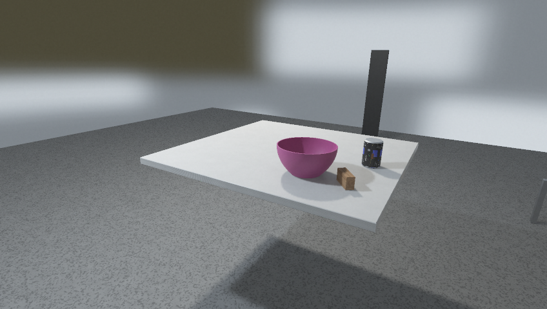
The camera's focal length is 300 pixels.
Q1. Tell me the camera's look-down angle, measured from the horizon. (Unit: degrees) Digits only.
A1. 18

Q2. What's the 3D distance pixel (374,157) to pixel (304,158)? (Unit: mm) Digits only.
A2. 342

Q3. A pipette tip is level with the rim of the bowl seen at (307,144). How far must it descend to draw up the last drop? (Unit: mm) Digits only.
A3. 103

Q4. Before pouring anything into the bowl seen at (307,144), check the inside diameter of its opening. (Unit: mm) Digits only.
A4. 218

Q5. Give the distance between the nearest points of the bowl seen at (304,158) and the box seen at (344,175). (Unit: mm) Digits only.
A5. 26

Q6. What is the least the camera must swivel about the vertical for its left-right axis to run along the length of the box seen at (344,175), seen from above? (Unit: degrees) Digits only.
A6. 82

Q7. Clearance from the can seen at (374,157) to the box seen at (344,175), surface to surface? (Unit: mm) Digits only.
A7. 173

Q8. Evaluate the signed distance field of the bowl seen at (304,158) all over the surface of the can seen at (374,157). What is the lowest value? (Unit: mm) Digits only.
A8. 143

